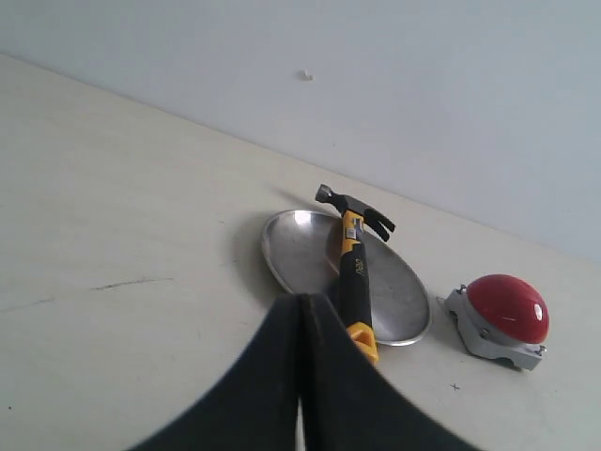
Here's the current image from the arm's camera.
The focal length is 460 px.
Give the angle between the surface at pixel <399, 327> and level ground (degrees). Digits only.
16
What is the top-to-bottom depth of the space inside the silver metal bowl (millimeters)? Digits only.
14
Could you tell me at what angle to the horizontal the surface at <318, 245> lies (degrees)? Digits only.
7
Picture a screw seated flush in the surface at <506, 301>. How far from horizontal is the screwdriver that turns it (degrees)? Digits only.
51
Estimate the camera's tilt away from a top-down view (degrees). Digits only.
61
